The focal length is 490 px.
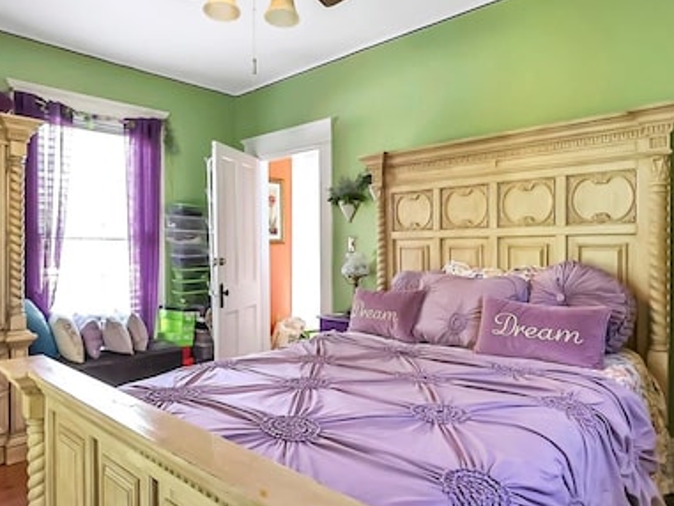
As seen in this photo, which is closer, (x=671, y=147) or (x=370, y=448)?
(x=370, y=448)

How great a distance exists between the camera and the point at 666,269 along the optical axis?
7.91ft

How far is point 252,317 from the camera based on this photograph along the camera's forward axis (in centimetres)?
418

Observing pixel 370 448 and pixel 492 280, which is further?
pixel 492 280

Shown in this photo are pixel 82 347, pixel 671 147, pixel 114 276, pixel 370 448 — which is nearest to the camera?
pixel 370 448

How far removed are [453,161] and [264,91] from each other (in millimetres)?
2131

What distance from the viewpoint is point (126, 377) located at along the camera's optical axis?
130 inches

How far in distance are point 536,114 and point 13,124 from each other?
309 cm

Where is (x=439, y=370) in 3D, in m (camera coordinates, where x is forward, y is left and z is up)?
(1.97, -0.41, -0.47)

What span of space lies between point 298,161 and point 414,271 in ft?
10.1

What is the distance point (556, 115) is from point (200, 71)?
284cm

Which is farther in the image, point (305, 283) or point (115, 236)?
point (305, 283)

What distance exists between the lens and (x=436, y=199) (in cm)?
326

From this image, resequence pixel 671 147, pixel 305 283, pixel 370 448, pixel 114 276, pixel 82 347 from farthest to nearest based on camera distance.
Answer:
pixel 305 283, pixel 114 276, pixel 82 347, pixel 671 147, pixel 370 448

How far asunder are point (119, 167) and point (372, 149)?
2.04 meters

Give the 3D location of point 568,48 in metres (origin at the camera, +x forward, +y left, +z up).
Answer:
(2.83, -1.31, 1.15)

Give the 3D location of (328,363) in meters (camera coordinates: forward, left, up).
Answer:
(2.11, 0.04, -0.48)

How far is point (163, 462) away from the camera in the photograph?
1.08 meters

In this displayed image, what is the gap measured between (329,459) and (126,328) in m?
2.77

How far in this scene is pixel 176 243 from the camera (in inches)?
164

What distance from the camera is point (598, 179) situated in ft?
8.63

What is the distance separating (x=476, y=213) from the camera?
3098mm

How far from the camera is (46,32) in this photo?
11.1 ft
